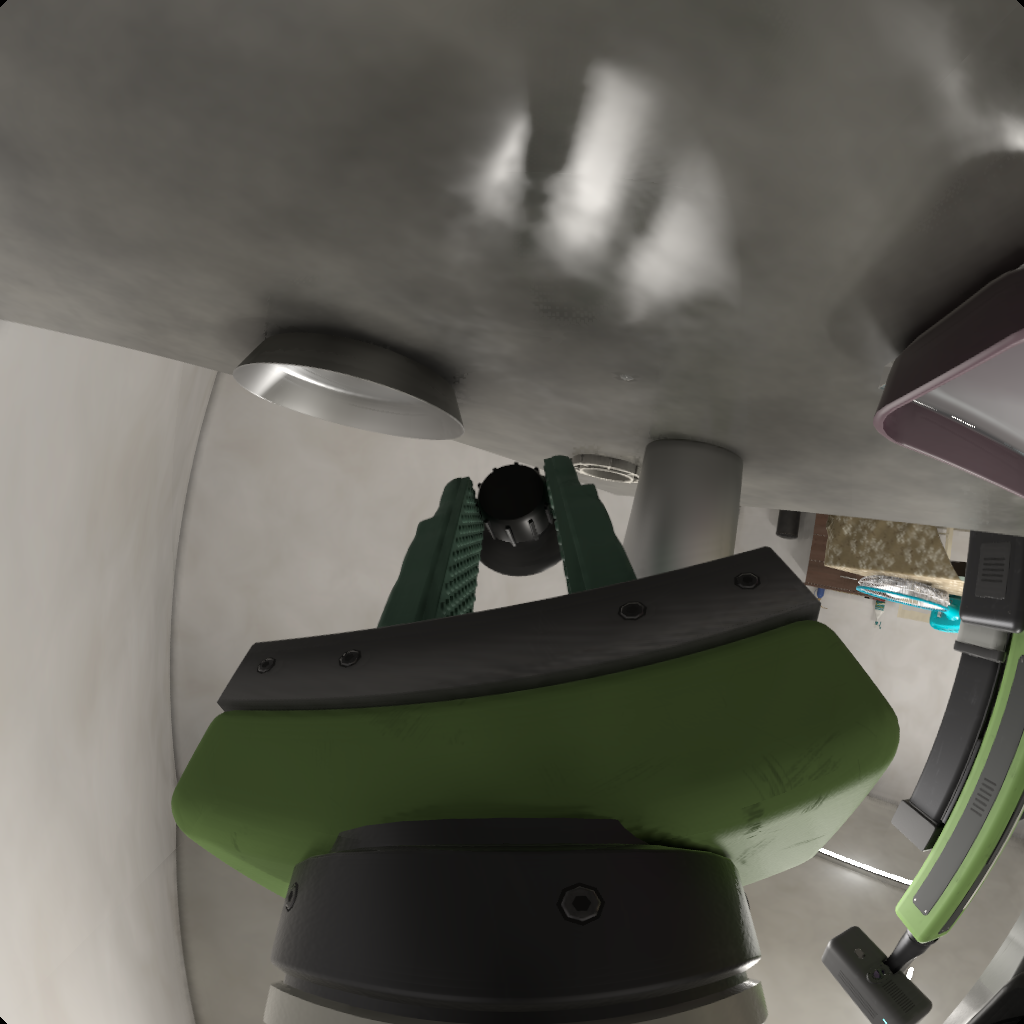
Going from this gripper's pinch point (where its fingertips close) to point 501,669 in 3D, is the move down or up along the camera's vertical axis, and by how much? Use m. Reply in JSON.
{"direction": "down", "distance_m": 0.032}

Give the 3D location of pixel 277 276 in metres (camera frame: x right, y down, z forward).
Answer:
(-0.083, -0.083, 0.122)

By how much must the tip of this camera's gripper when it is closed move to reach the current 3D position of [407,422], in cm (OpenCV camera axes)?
(-7.1, -5.2, 9.8)

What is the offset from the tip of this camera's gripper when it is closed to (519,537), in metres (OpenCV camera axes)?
(0.003, 0.019, -0.005)

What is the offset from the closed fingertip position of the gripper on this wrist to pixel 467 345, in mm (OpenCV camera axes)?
(-18, -59, -19)

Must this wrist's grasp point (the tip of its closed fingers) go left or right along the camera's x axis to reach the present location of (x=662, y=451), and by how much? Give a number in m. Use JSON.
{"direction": "right", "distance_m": 0.084}

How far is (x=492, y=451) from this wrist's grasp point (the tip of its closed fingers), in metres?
0.23

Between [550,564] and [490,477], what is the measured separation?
0.05m

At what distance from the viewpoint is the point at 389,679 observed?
0.07 metres

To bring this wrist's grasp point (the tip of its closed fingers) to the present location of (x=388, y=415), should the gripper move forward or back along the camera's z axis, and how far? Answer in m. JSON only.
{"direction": "forward", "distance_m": 0.100}

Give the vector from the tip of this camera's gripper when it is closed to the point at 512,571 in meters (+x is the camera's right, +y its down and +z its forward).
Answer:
(0.000, 0.034, 0.002)

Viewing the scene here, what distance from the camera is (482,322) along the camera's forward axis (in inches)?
5.63

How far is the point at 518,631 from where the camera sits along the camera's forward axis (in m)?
0.07

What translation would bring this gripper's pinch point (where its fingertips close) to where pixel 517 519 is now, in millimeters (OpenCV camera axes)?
(2, 11, -14)

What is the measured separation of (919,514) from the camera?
0.707ft

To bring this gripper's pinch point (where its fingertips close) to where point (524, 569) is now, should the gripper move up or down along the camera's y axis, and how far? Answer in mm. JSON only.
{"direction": "down", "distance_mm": 33}

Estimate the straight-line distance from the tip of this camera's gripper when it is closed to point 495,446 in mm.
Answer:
200

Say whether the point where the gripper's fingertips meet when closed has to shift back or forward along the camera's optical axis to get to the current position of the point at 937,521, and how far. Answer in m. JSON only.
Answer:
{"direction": "forward", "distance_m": 0.028}

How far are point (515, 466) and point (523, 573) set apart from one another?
46 mm

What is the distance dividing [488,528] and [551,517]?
0.03m
